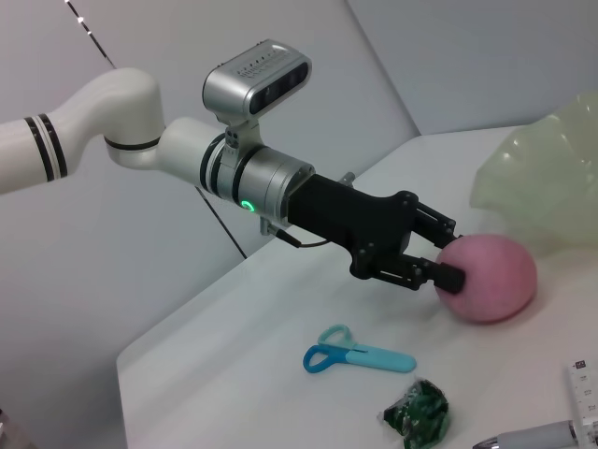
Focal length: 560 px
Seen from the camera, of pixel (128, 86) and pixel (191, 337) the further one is pixel (191, 337).
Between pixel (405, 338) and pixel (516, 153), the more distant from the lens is pixel (516, 153).
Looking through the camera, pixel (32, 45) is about 76cm away.
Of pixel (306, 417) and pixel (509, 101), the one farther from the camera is pixel (509, 101).
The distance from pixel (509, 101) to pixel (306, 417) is 51cm.
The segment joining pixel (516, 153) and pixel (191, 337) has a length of 44cm.
